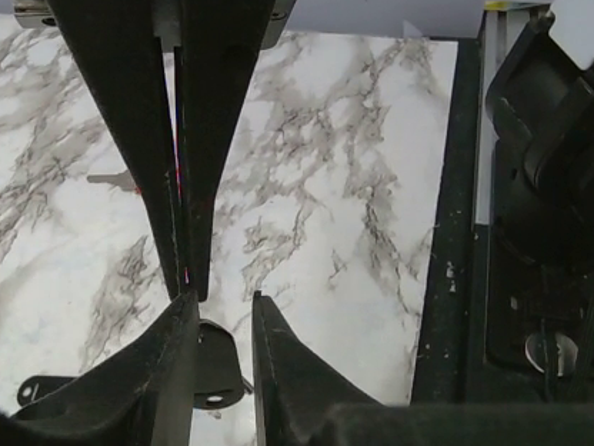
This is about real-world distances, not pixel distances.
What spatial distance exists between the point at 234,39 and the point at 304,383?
69 mm

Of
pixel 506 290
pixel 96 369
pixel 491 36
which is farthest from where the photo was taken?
pixel 491 36

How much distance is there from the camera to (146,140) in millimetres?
128

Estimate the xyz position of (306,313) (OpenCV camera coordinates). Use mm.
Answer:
(6, 60, 369)

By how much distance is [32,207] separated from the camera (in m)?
0.44

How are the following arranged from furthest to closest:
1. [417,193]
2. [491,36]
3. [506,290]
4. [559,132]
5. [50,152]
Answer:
1. [491,36]
2. [50,152]
3. [417,193]
4. [506,290]
5. [559,132]

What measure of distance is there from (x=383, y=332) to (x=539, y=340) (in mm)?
91

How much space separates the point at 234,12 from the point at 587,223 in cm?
27.4

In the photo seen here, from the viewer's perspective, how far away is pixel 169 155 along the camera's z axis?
0.437ft

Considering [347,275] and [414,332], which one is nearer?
[414,332]

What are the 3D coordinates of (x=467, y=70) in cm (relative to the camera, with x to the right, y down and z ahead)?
(15.8, -14.2, 54.0)

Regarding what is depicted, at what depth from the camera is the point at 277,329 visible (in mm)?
116

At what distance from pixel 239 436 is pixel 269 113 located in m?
0.29

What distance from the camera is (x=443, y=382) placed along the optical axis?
13.38 inches

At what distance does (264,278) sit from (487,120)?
242 millimetres

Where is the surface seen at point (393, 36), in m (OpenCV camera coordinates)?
(0.106, -0.207, 0.638)

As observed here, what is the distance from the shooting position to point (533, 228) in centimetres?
35.6

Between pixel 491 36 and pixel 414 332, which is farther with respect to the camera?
pixel 491 36

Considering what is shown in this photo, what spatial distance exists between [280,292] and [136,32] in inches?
11.29

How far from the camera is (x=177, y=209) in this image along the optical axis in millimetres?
143

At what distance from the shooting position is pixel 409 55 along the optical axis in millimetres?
556

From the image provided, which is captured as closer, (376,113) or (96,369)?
(96,369)

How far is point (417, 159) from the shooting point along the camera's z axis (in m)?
0.46
